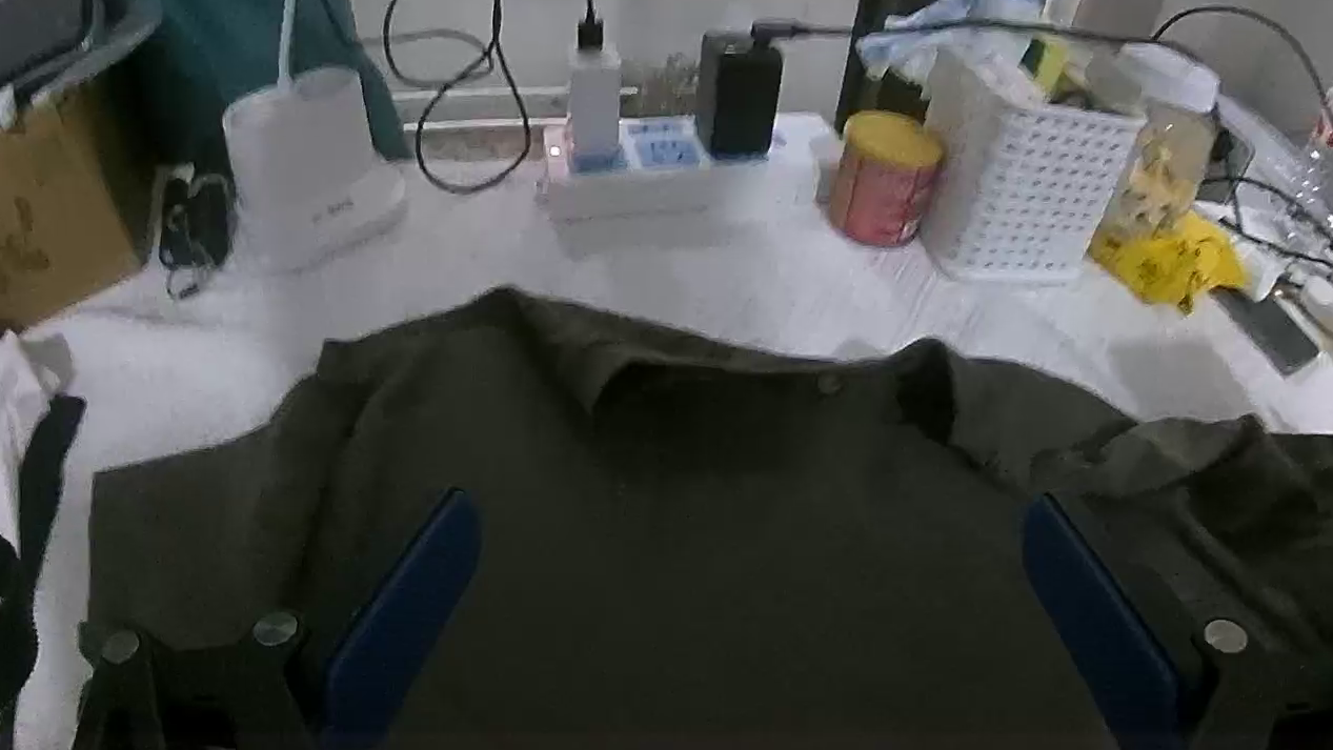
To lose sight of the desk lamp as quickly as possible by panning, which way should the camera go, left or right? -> Right
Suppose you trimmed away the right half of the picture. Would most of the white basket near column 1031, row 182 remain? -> No
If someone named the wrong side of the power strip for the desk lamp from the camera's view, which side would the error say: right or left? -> Right
